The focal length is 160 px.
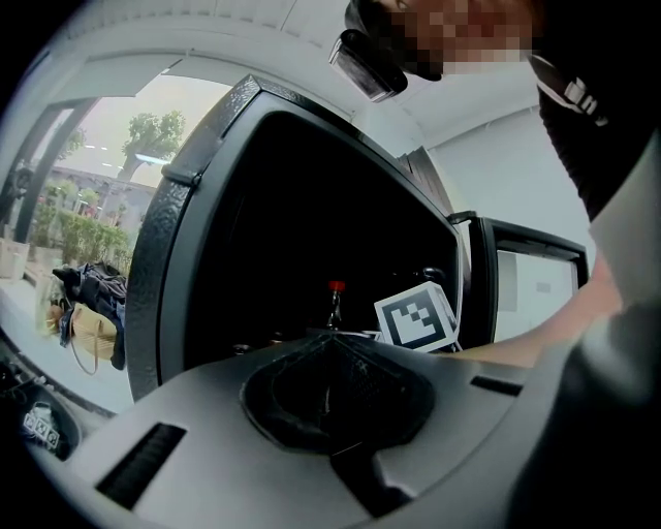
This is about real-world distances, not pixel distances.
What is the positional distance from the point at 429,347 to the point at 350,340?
8.3 centimetres

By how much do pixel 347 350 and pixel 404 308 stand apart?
3.21 inches

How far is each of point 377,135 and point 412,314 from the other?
4.680ft

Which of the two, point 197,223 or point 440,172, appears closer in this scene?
point 197,223

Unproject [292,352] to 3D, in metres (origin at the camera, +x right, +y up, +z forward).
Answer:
(-0.021, -0.049, 0.077)

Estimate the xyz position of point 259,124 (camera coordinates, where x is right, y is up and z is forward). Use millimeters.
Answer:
(-45, 87, 74)

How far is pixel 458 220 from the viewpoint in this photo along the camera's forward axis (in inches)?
8.95

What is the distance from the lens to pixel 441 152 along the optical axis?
1405 mm

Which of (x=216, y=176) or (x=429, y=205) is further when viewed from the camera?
(x=429, y=205)

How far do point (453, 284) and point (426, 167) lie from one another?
78.9cm

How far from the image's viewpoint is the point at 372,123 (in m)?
1.034

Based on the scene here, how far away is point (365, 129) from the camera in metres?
0.980

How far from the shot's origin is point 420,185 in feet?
0.564

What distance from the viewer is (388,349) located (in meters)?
0.079

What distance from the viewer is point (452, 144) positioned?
4.203 ft

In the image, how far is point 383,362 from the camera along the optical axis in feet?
0.219

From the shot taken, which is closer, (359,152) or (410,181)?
(359,152)
